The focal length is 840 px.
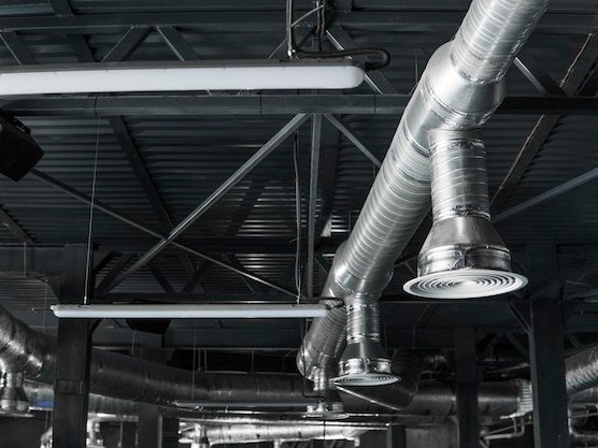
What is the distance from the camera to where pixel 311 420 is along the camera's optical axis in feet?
67.0

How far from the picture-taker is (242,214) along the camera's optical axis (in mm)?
10777

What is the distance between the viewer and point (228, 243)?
1172cm

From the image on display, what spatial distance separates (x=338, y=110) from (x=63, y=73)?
2.43 metres

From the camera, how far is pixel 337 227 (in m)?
11.4

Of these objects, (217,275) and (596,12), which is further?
(217,275)

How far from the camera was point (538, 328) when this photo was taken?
11.7 metres

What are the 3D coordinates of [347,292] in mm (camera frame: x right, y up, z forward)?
(524, -737, 9005)

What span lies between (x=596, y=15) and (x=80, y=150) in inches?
211

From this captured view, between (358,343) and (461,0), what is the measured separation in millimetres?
4157

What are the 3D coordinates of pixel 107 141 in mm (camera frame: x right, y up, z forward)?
(-1994, 860, 8745)

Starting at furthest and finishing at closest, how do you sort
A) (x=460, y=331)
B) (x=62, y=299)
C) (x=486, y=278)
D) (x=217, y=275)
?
(x=460, y=331)
(x=217, y=275)
(x=62, y=299)
(x=486, y=278)

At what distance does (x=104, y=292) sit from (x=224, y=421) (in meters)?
11.4

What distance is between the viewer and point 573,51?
7101 mm

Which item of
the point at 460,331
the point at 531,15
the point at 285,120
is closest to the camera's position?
the point at 531,15

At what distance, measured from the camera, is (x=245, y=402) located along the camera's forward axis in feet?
44.6

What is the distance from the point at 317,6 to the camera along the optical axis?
590cm

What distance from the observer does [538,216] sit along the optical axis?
10844mm

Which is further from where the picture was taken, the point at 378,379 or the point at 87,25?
the point at 378,379

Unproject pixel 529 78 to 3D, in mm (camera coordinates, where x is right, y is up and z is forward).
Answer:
(1828, 1151, 6655)

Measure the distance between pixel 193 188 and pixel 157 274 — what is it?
325 centimetres

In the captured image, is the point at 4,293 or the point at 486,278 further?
the point at 4,293

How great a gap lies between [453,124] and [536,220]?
250 inches
